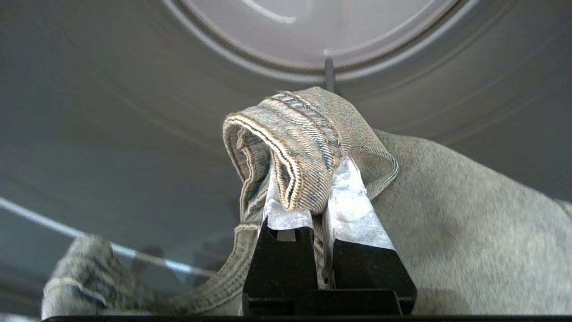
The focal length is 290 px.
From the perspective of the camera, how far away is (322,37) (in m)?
0.556

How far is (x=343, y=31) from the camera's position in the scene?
0.527 m

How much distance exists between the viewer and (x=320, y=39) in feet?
1.825

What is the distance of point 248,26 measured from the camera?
21.43 inches

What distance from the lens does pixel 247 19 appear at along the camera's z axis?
1.808 ft

